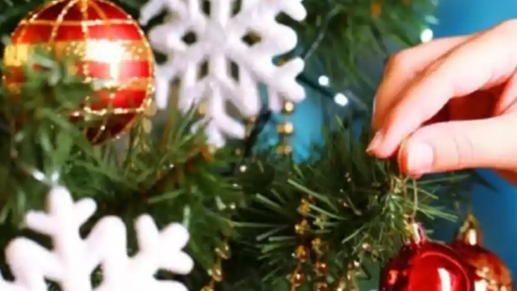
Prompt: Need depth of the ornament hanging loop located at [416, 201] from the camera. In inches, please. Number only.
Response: 18.4

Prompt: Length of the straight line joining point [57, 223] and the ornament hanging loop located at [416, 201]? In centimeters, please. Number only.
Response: 14.4

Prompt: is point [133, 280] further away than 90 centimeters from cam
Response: No

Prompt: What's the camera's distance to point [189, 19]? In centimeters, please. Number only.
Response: 48.5

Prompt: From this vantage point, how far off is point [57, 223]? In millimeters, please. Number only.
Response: 376

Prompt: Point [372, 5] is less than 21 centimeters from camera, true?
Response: No

